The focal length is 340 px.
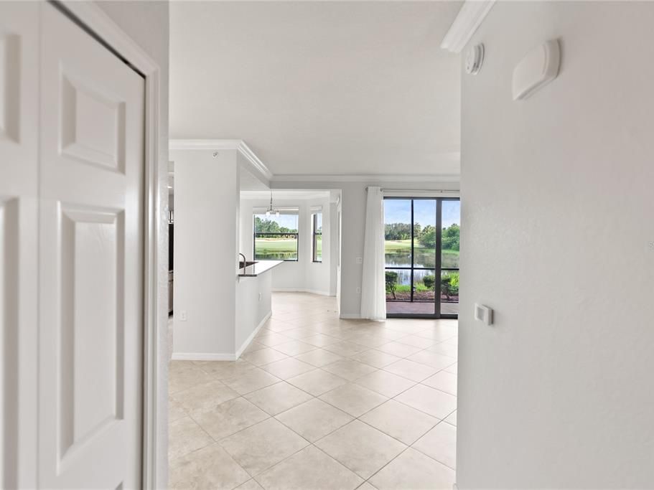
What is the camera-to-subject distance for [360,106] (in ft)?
8.86

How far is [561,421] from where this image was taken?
40.1 inches

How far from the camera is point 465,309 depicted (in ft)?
5.78

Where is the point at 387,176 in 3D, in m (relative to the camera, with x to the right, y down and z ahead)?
(1.04, -1.18, 5.94)

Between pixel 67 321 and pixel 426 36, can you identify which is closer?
pixel 67 321

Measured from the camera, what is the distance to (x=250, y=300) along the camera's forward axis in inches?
185

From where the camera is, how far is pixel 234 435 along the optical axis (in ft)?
8.03

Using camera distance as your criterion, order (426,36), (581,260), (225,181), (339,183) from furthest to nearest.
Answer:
(339,183) → (225,181) → (426,36) → (581,260)

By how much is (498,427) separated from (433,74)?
1.97 metres

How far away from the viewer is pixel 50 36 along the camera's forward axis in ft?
2.45

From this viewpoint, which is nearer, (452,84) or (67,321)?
(67,321)

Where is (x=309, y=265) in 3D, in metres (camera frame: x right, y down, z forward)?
(-0.46, 0.54, 9.11)

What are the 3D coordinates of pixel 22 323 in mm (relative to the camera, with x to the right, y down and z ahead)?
(-628, 161, 694)

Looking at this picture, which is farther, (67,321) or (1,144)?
(67,321)

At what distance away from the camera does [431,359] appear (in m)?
4.16

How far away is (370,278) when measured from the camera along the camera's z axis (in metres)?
5.94

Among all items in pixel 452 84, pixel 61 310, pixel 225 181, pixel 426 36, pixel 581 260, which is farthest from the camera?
pixel 225 181

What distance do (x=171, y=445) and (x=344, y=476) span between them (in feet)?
3.95

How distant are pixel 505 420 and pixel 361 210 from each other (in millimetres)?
4825

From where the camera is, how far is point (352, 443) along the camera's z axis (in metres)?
2.39

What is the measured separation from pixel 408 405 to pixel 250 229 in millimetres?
6855

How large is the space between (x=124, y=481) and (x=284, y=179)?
5.26 m

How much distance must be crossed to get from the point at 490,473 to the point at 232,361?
3.04 meters
